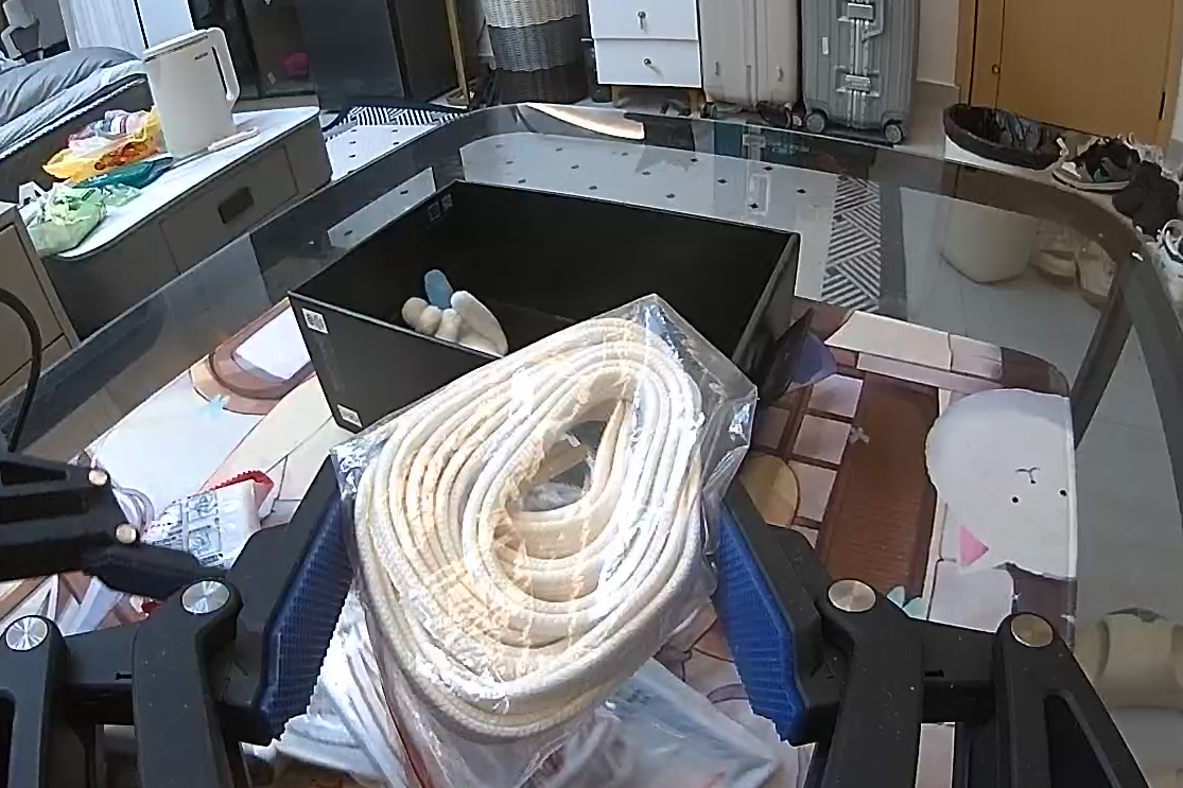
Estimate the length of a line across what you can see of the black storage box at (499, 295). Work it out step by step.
Physical span ≈ 20.0 cm
Edge pixels: (297, 318), (797, 263)
Apparent span = √((797 - 297)² + (318 - 263)²) = 503 px
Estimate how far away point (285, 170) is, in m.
1.121
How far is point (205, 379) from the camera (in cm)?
33.7
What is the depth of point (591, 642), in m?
0.085
